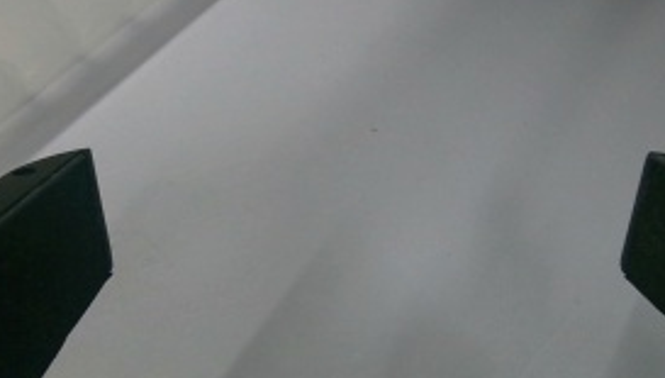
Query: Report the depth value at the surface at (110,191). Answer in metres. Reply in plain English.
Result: Looking through the camera, the surface at (110,191) is about 0.166 metres away.
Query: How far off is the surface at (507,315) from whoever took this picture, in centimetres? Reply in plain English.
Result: The camera sees the surface at (507,315) at a depth of 13.1 centimetres.
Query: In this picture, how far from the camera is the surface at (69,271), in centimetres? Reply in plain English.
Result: The camera sees the surface at (69,271) at a depth of 7.9 centimetres.
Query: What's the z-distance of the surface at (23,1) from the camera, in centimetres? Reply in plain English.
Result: The surface at (23,1) lies at roughly 16.8 centimetres from the camera.
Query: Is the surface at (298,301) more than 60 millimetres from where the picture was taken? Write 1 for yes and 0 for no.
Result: 1
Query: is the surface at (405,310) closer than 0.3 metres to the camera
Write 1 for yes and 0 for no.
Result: 1
